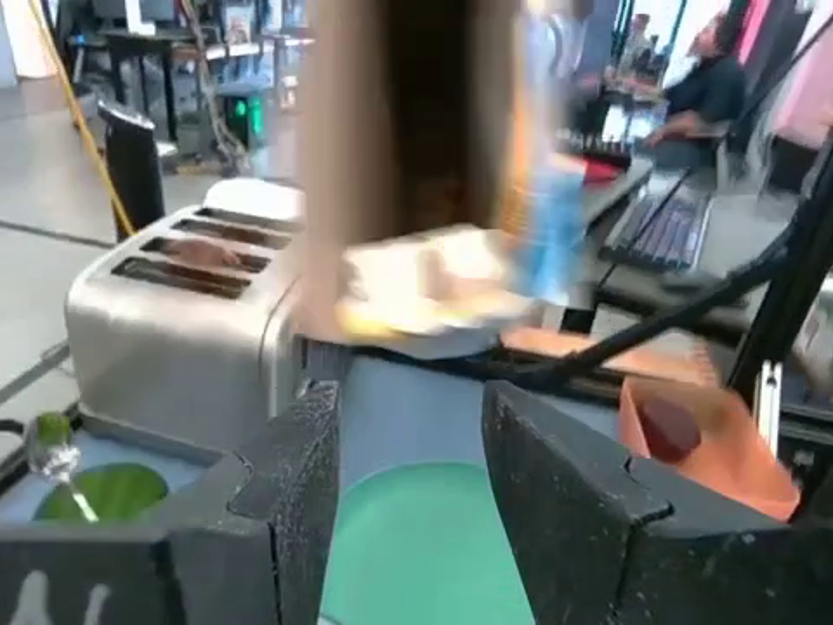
If the photo were rotated 180 degrees, which side would the toaster end up on, left or right?
Answer:
right
Would a small move of the gripper to the camera's left take it farther from the toaster?
Answer:
no
